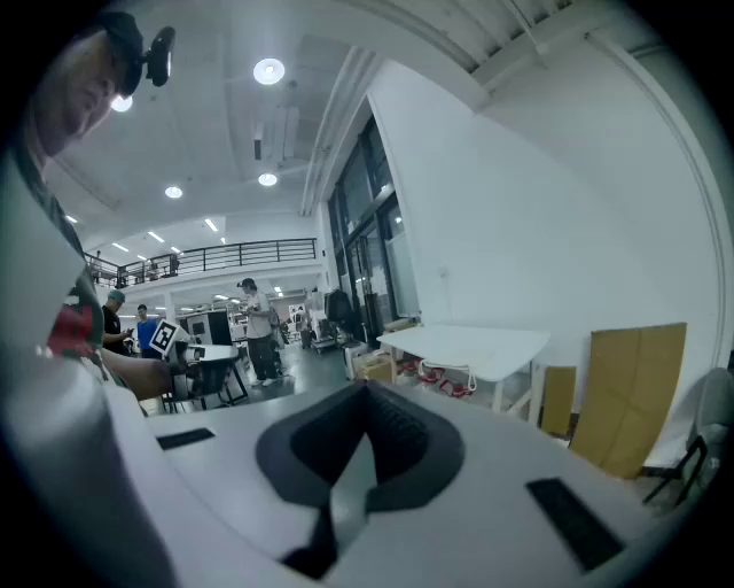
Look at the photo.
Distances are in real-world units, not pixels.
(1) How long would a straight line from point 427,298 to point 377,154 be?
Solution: ~3.03 m
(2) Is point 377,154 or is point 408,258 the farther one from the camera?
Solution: point 377,154
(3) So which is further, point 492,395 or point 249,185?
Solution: point 249,185
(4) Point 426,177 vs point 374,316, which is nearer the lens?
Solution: point 426,177
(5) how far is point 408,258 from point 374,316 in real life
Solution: ~1.47 m
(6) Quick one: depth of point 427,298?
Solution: ~1.74 m
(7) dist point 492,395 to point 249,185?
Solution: ~7.18 m
